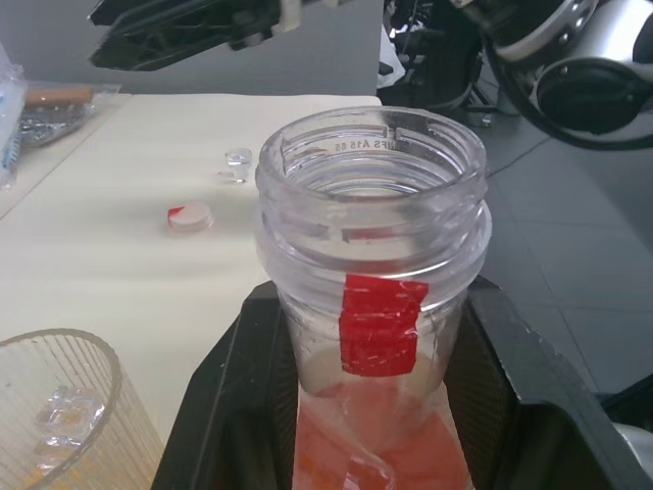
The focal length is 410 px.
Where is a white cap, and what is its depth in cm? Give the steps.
Position in the image: (194, 216)
Edges: (167, 216), (212, 216)
Size in pixels = 212 − 167 = 45 px
Real size ≈ 3.9 cm
Depth = focal length × real size / size in pixels = 410 × 3.9 / 45 = 35.5 cm
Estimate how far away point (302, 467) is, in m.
0.09
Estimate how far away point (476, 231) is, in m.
0.06
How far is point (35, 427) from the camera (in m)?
0.16
